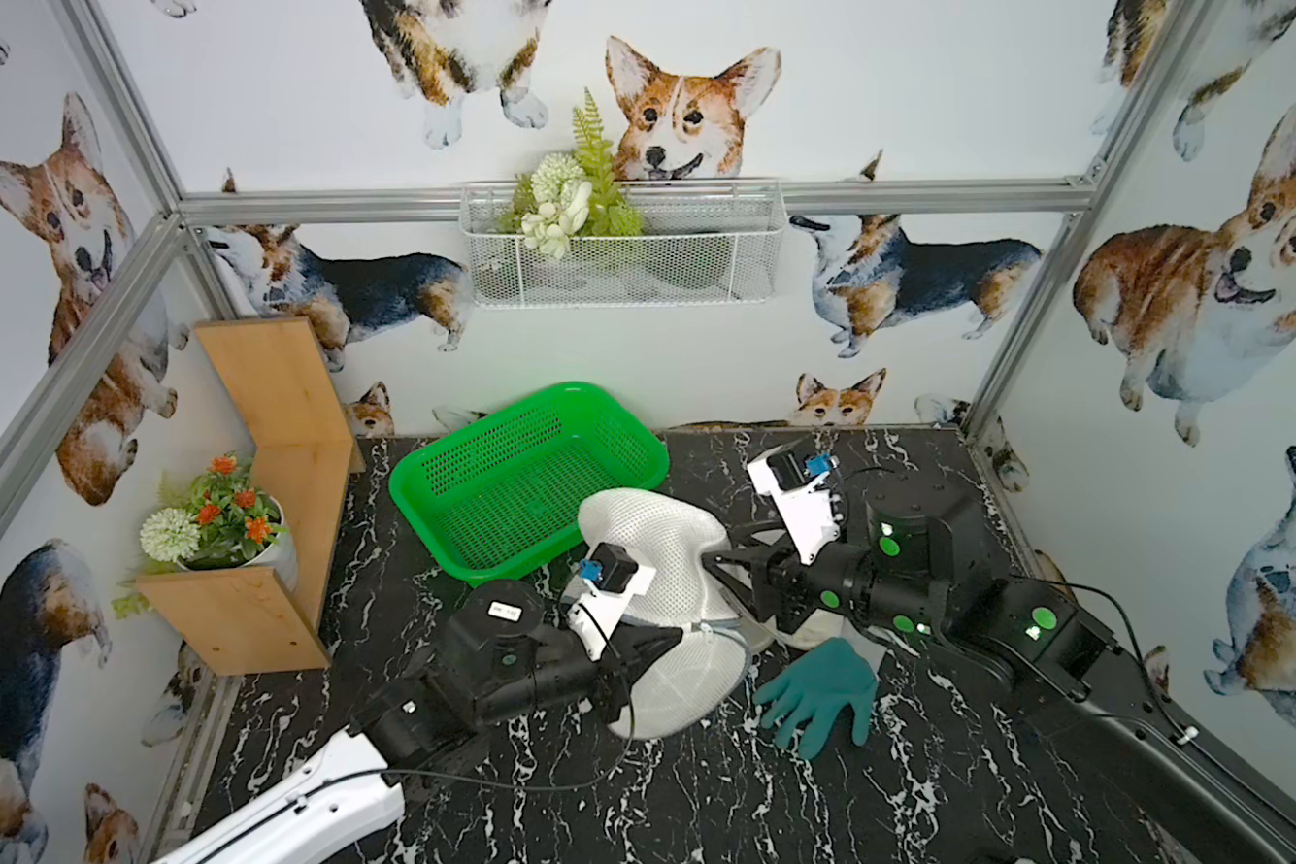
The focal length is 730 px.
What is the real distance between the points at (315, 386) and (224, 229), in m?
0.234
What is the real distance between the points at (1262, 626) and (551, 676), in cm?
74.2
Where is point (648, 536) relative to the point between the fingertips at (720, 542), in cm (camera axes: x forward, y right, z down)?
-1.1, -6.7, -0.6
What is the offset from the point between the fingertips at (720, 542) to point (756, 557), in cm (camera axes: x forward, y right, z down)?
-8.9, 1.4, 0.7
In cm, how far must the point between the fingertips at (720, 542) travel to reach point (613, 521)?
10.1
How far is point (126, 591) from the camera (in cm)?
81.7
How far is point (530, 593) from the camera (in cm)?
54.8
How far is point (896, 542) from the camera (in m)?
0.493
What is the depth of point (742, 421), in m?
1.286
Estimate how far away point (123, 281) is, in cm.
83.2
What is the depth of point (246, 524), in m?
0.850
